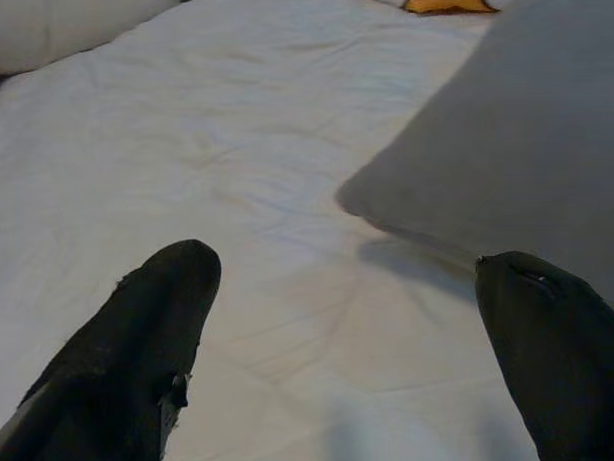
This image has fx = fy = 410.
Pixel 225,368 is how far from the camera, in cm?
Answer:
Somewhere near 27.2 cm.
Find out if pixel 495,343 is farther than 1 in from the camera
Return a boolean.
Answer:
true
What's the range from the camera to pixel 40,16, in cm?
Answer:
Roughly 83.8 cm.
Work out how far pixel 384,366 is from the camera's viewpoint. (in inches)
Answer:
Looks like 9.6 in.
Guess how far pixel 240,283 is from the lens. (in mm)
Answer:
Close to 317 mm.
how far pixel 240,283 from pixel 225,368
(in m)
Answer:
Somewhere around 0.068 m.
